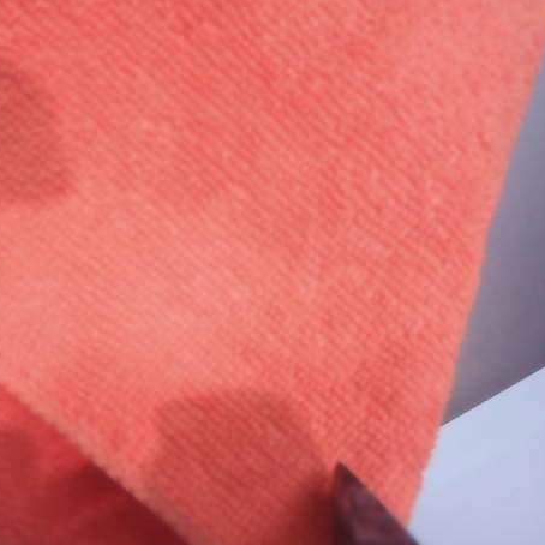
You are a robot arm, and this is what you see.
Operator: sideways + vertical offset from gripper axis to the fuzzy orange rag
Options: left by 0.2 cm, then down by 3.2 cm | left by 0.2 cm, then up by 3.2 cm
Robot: left by 0.2 cm, then up by 3.2 cm
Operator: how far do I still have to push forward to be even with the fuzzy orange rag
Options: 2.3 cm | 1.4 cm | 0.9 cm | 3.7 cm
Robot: 3.7 cm
